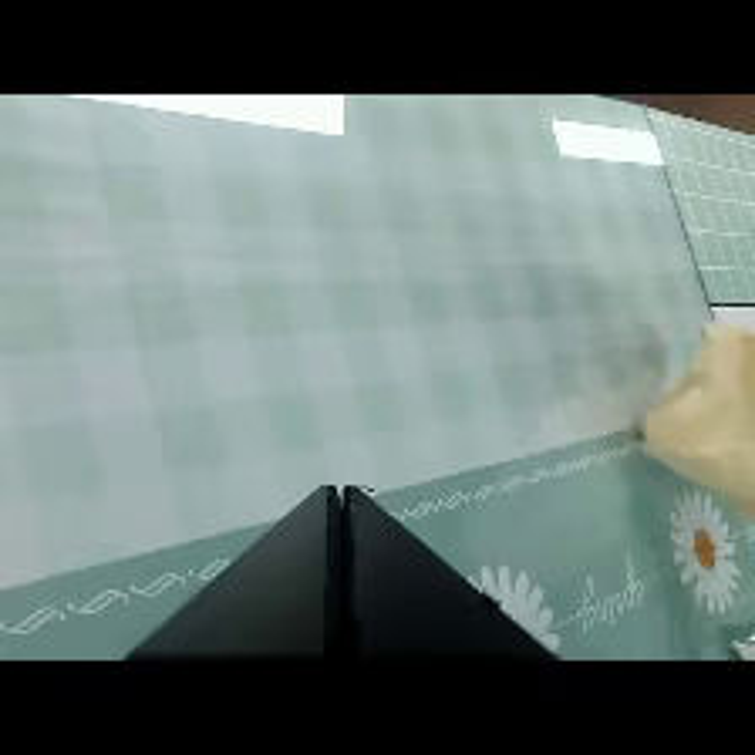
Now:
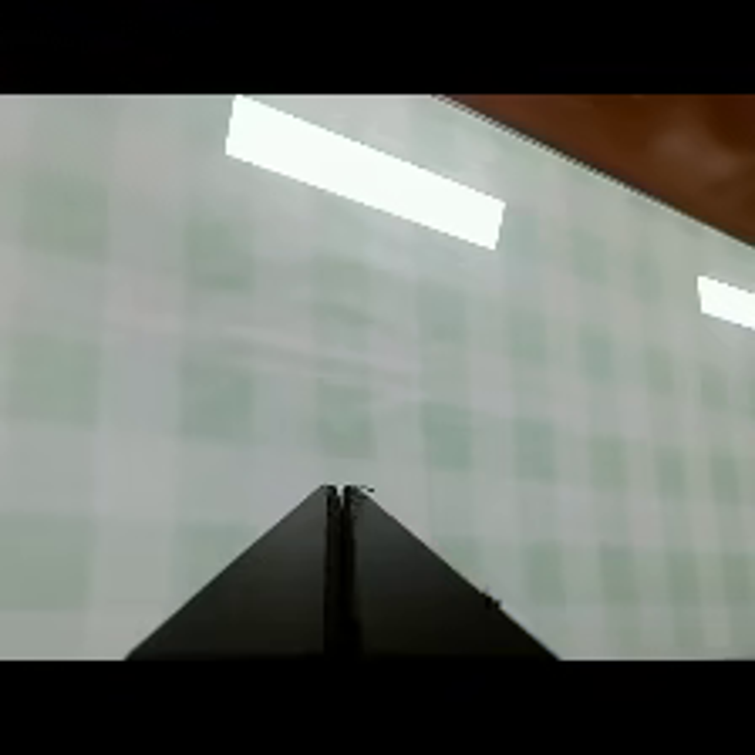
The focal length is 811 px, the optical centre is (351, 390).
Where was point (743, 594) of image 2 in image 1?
[527, 403]
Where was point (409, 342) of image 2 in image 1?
[101, 223]
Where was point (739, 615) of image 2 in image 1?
[525, 422]
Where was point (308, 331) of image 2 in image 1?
out of view
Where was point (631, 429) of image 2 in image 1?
[382, 268]
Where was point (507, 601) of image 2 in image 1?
[260, 457]
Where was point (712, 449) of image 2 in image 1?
[478, 273]
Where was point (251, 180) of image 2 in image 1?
out of view
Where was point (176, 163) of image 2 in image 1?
out of view
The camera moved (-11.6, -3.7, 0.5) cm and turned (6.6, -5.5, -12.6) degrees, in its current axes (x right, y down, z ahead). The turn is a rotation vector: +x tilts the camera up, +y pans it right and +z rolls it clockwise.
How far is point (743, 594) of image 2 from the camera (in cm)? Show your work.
In image 1: (527, 403)
Lens distortion: small
With the camera's turn undone = (527, 403) rotated by (-6.6, 5.5, 12.6) degrees = (595, 546)
Parallax in x = 595 - 743 = -148 px
Pixels from centre = 595 - 351 = 244 px
Depth = (focal length * move right - pixels from centre * move ahead) / parallax = (811 * (-11.6) - 244 * 0.5) / (-148) = (-9407.6 - 122) / (-148) = -9529.6 / (-148) = 64.4 cm
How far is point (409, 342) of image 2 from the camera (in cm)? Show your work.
In image 1: (101, 223)
Lens distortion: small
With the camera's turn undone = (101, 223) rotated by (-6.6, 5.5, 12.6) degrees = (218, 281)
Parallax in x = 218 - 409 = -191 px
Pixels from centre = 218 - 351 = -133 px
Depth = (focal length * move right - pixels from centre * move ahead) / parallax = (811 * (-11.6) - (-133) * 0.5) / (-191) = (-9407.6 - (-66.5)) / (-191) = -9341.1 / (-191) = 48.9 cm
